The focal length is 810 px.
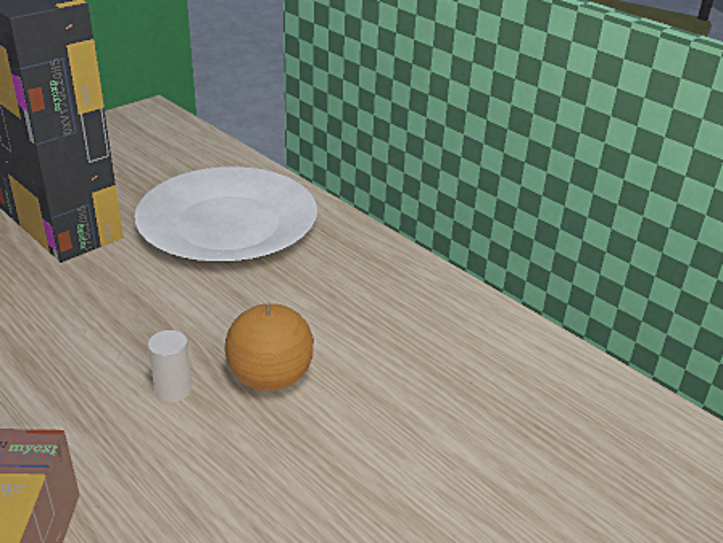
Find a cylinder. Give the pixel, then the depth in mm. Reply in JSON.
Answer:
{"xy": [169, 366], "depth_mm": 546}

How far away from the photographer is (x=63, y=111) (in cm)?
62.8

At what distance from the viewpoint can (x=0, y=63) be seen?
614 millimetres

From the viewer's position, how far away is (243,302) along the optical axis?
658mm

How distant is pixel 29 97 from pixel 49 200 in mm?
88

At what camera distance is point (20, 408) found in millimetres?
556

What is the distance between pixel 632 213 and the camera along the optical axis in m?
0.794

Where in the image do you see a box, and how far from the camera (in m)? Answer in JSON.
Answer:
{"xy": [28, 99], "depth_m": 0.604}

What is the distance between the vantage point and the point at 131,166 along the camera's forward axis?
82.9cm

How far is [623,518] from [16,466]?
0.353m

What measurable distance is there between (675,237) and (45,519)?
0.593 meters

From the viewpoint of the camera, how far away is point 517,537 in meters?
0.486

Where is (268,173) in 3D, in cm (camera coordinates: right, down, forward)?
(-9.1, -9.6, 79.5)

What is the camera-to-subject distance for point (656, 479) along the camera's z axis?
1.723ft

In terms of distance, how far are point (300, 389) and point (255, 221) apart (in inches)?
8.58

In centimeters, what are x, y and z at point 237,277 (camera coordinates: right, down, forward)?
(-10.3, 0.5, 68.4)

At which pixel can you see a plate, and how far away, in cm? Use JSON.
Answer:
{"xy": [226, 213], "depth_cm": 75.7}
